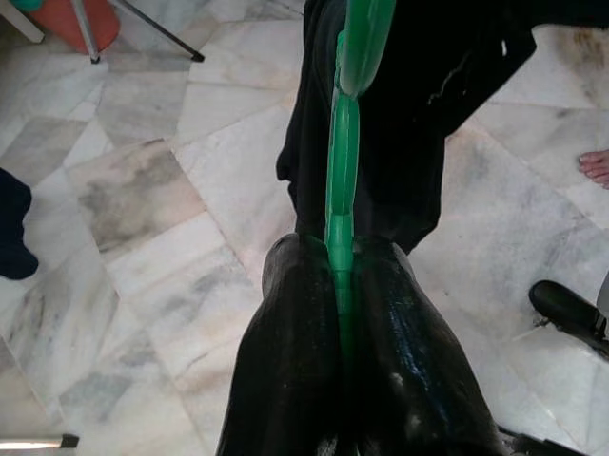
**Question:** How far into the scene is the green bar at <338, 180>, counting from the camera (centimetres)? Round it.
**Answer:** 9 centimetres.

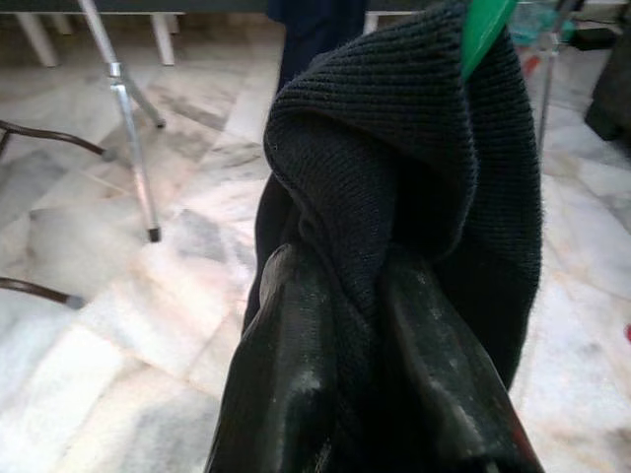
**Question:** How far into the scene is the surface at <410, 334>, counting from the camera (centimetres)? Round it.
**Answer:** 6 centimetres.

